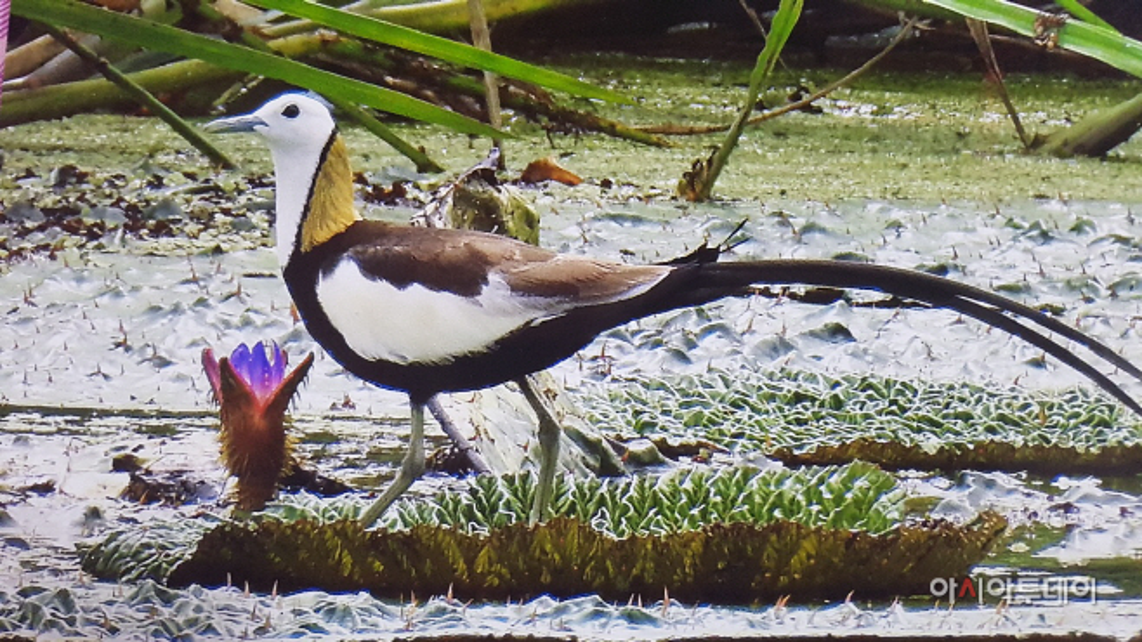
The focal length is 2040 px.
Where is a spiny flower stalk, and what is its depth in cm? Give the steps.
Location: (254, 415)
Edge pixels: (254, 346), (255, 509)
Size in pixels = √((255 - 254)² + (509 - 346)²) = 163 px
Physical size ≈ 9.3 cm
Depth = focal length · physical size / size in pixels = 2040 · 9.3 / 163 = 116.4 cm
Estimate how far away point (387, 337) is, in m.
1.105
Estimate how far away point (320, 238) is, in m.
1.124
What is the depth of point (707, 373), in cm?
135.0
